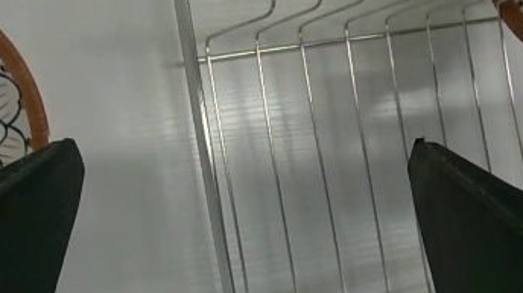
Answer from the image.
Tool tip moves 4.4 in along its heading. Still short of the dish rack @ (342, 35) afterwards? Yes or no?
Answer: Yes
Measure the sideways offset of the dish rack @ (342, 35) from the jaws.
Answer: Right: 0.059 m
